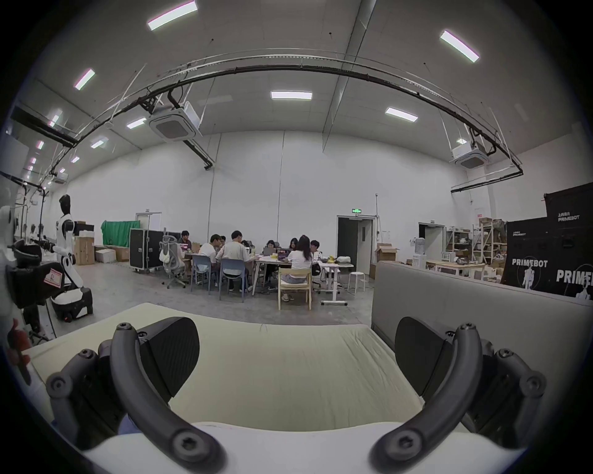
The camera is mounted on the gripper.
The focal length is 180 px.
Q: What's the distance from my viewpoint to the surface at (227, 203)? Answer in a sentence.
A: It's roughly 599 cm from the lens.
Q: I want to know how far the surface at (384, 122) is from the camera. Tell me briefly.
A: About 504 cm.
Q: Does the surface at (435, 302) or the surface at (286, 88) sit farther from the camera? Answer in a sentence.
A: The surface at (286, 88) is further away.
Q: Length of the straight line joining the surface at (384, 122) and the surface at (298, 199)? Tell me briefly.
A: roughly 438 cm
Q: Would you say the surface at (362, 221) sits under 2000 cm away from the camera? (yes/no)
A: Yes
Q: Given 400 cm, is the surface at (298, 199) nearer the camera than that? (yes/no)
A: No
